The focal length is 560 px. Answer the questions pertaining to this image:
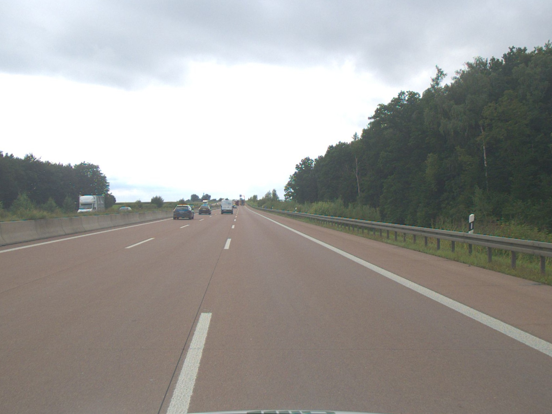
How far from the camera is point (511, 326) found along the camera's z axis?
24.2ft

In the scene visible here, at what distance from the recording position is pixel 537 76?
265 feet

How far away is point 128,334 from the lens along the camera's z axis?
6.58 metres

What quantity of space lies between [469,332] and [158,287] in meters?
5.72

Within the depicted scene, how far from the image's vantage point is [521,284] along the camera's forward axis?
11.3m

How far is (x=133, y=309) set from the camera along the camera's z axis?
8.14m

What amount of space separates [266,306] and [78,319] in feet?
9.05

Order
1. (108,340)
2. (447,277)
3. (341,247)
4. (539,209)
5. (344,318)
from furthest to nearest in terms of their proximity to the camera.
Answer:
(539,209) > (341,247) > (447,277) > (344,318) > (108,340)

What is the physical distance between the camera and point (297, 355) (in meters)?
5.75

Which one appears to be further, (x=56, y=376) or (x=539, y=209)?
(x=539, y=209)

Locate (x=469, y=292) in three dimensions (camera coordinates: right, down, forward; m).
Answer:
(3.50, 1.47, 10.19)

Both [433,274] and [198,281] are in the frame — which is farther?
[433,274]

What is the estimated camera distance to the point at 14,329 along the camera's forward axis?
22.0ft

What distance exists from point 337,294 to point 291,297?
887 millimetres

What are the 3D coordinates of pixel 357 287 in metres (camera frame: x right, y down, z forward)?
(1.55, 1.46, 10.65)

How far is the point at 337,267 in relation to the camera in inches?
549

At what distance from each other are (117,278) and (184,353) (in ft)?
20.6

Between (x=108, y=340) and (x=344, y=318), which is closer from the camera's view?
(x=108, y=340)

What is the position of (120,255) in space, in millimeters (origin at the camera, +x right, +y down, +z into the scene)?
(-4629, 1395, 16537)

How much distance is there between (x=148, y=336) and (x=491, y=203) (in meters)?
77.7

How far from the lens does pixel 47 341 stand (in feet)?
20.6

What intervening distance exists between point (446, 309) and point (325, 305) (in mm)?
1807

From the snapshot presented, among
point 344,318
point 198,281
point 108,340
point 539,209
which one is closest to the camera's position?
point 108,340
